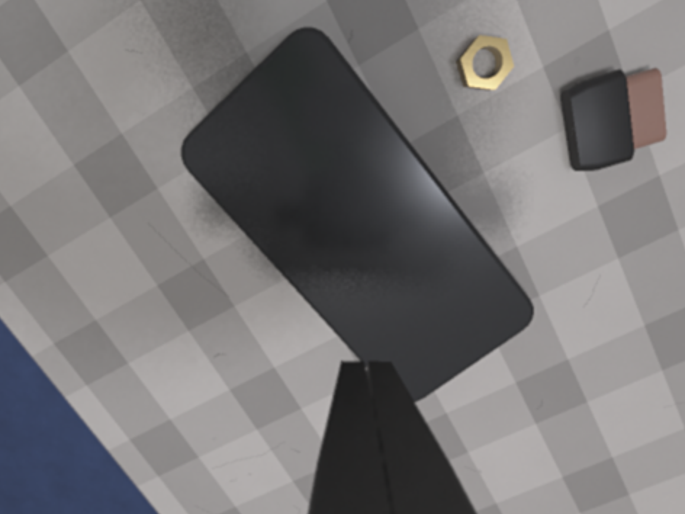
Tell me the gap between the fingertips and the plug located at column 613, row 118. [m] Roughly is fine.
Approximately 0.13 m
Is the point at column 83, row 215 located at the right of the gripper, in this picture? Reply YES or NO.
NO
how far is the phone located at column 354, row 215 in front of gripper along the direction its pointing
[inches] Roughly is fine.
Approximately 3 in
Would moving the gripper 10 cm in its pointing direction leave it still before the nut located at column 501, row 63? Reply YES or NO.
NO
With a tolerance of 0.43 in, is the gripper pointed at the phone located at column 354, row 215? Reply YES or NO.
NO
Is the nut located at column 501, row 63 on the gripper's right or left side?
Right
